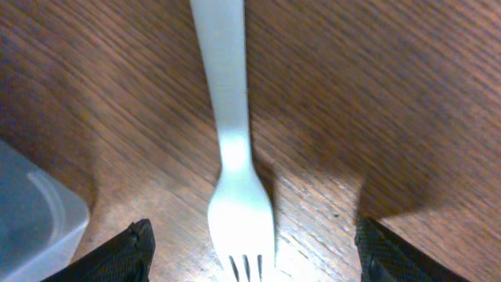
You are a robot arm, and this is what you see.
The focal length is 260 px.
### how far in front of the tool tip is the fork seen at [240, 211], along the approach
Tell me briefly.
To be level with the fork seen at [240, 211], the gripper must still advance 0.7 cm.

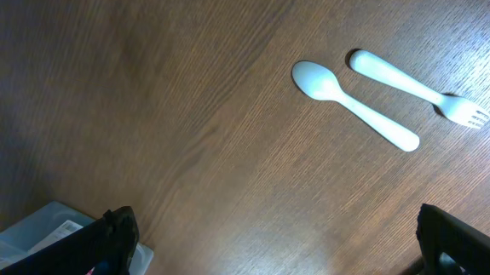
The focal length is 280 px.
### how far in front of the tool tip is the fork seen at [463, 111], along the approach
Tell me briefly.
To be level with the fork seen at [463, 111], the gripper must still advance 18.6 cm.

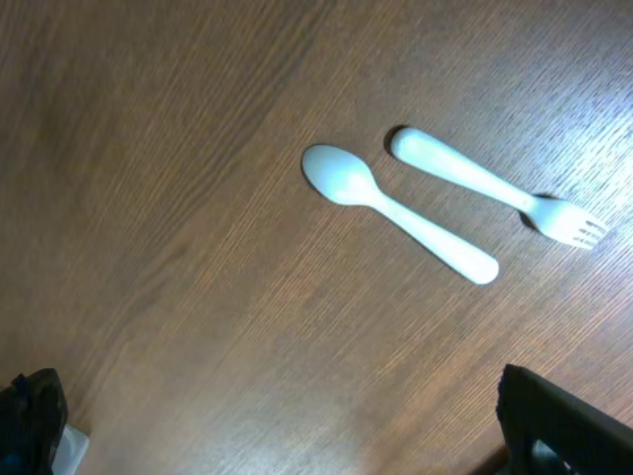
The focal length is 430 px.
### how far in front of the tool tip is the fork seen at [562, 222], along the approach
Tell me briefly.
To be level with the fork seen at [562, 222], the gripper must still advance 18.7 cm.

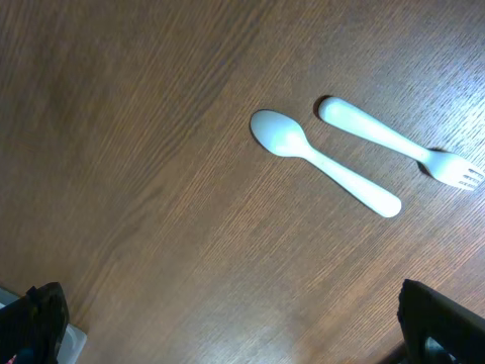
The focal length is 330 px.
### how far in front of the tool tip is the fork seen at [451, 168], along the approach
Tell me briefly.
To be level with the fork seen at [451, 168], the gripper must still advance 18.6 cm.

